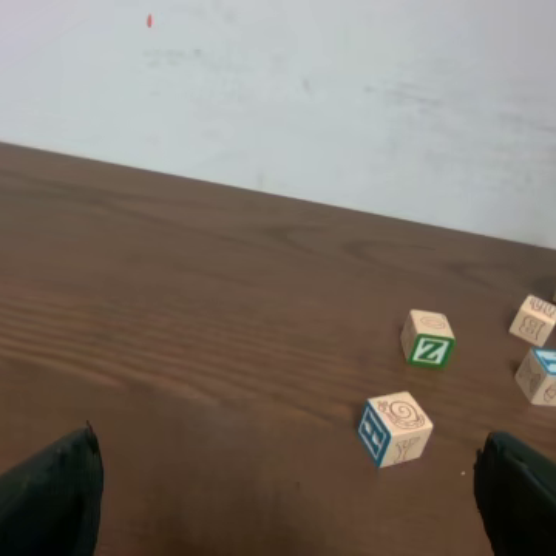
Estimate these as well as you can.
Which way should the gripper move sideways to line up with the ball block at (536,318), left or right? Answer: Right.
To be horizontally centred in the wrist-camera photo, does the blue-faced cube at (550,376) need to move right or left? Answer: Left.
